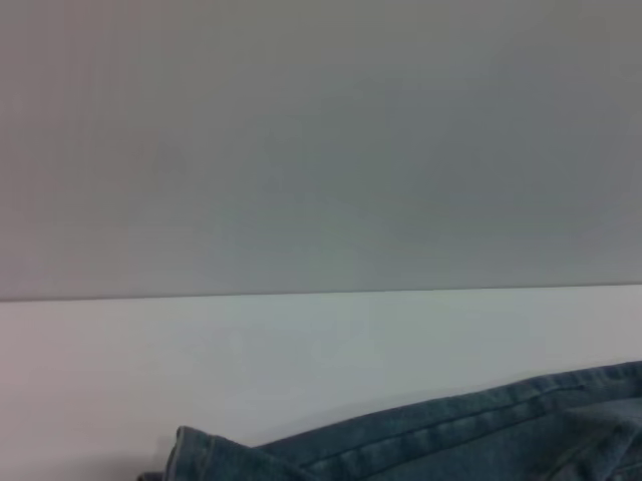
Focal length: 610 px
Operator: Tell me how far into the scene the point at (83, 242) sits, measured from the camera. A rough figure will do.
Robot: Approx. 307 millimeters.
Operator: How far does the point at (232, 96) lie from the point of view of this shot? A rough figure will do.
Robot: Approx. 266 millimeters.
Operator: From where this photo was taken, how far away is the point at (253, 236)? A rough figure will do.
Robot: Approx. 338 millimeters.
